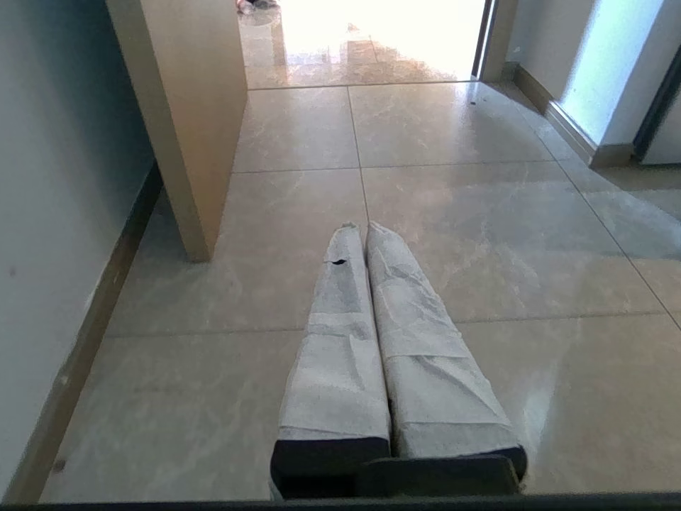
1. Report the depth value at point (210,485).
Relative to the camera, point (210,485) sits at a depth of 73 cm.
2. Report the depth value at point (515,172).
Relative to the camera, point (515,172) sits at a depth of 142 cm.
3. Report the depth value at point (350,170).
Relative to the camera, point (350,170) sits at a depth of 143 cm.
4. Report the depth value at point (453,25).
Relative to the camera, point (453,25) sits at a depth of 245 cm.
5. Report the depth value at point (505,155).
Relative to the camera, point (505,155) sits at a depth of 149 cm.
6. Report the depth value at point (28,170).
Relative to the camera, point (28,170) sits at a depth of 76 cm.
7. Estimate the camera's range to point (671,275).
The camera is separated from point (671,275) by 110 cm.
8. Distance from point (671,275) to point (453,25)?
The distance from point (453,25) to point (671,275) is 185 cm.
